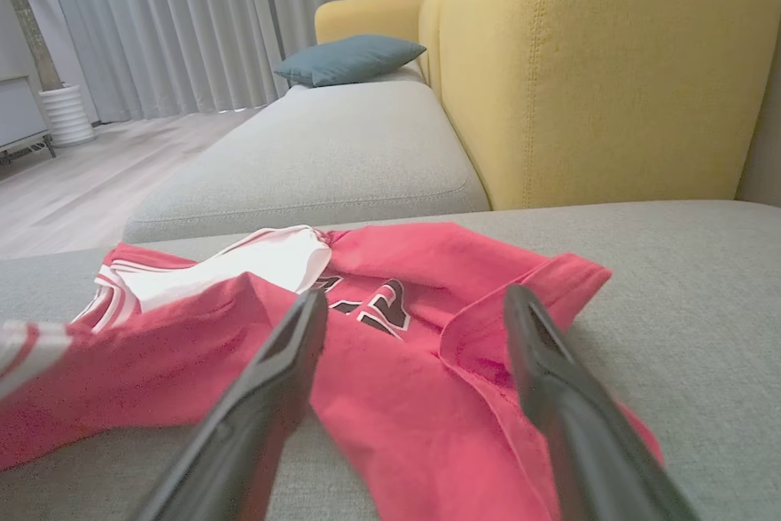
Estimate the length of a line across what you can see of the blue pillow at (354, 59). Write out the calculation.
True size ~ 54.5 cm
Opposite edges: (284, 78), (417, 43)
Apparent size = sqrt((417 - 284)**2 + (78 - 43)**2) = 138 px
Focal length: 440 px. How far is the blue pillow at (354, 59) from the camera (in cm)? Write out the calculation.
Distance from the camera = focal length * true size / apparent size = 440 * 54.5 / 138 = 173.8 cm
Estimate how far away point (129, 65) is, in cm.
340.6
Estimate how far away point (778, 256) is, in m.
0.323
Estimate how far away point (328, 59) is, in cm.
159.9
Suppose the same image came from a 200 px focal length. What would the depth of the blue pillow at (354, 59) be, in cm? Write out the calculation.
Distance from the camera = focal length * true size / apparent size = 200 * 54.5 / 138 = 79.0 cm
